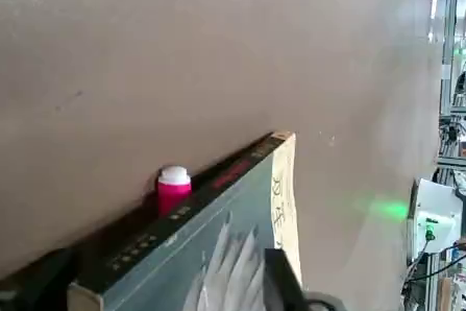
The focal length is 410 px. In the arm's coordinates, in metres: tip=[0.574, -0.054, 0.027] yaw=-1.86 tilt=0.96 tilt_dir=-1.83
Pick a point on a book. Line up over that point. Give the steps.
Book: pixel (172, 305)
Going straight down, the gripper lands at: (172, 260)
Gap right in the picture: about -0.004 m
Gap up in the picture: about -0.015 m
Picture right, in the arm's axes = (cos(yaw), sin(yaw)) = (cos(-1.86), sin(-1.86)) = (-0.285, -0.958)
Picture up, in the arm's axes = (-sin(yaw), cos(yaw)) = (0.958, -0.285)
Move = gap right * picture right + gap up * picture up = -0.004 * (-0.285, -0.958) + (-0.015) * (0.958, -0.285) = (-0.013, 0.008) m
New position = tip + move = (0.574, -0.054) + (-0.013, 0.008) = (0.561, -0.046) m
Length of the move = sqrt((-0.013)^2 + 0.008^2) = 0.015 m
Lined up to begin with (within 0.02 m)? 0.015 < 0.02, so yes
